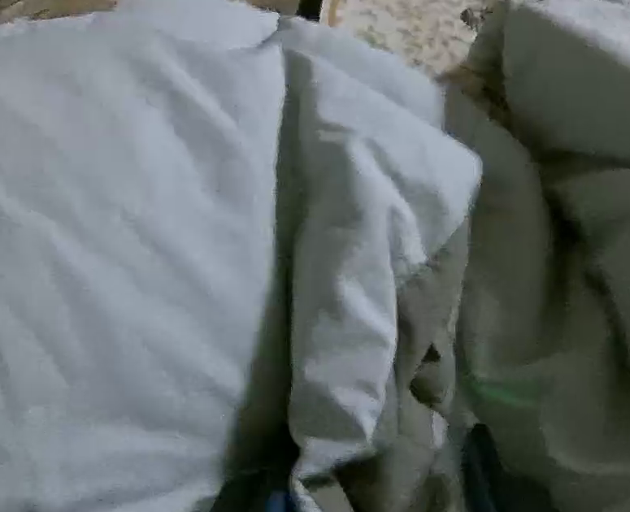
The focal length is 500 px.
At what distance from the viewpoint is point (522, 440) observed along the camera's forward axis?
115 mm

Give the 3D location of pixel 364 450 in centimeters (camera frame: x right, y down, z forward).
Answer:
(1.0, 4.0, 9.7)

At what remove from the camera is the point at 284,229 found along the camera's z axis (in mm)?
117

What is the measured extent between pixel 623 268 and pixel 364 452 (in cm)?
9.6

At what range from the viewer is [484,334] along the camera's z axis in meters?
0.13

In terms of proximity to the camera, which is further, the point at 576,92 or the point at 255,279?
the point at 576,92

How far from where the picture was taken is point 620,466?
3.79 inches

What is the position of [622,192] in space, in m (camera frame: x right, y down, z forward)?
(0.100, -0.023, 0.140)

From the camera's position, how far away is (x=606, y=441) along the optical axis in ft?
0.34

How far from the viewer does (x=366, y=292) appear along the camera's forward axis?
10.5 cm

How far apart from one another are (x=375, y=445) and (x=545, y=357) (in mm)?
63

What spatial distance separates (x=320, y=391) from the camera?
0.10 metres

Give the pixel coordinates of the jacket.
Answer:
(1, 259)

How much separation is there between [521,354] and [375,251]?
0.191 feet

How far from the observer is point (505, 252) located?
0.14 meters

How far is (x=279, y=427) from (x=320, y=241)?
4.4 centimetres

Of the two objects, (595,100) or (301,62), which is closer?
(301,62)

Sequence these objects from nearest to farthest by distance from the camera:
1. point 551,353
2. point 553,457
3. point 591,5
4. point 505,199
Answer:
point 553,457
point 551,353
point 505,199
point 591,5
